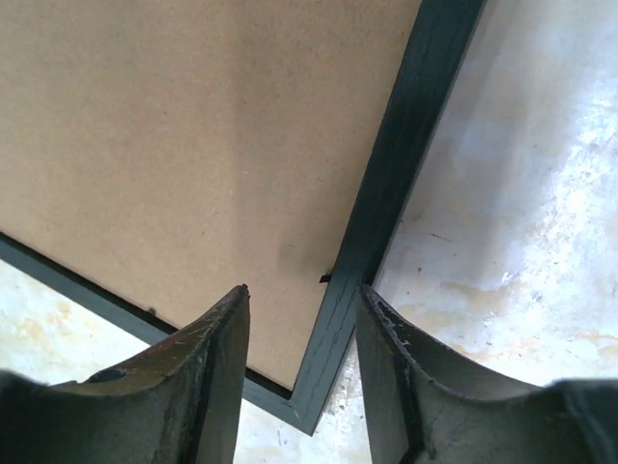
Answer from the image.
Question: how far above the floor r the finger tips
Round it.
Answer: 2 centimetres

